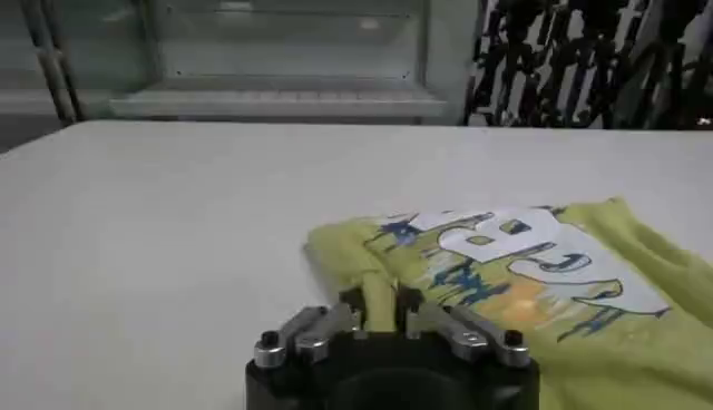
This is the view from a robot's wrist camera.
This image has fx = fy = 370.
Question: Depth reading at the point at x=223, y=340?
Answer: 18.4 cm

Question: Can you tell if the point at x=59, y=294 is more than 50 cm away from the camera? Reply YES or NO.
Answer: NO

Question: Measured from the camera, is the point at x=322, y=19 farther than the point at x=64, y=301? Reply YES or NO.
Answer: YES

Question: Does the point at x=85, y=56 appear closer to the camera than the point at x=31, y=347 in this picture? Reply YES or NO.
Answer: NO

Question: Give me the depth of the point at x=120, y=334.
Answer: 18.6 cm

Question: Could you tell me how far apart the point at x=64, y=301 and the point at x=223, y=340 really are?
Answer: 10.1 cm

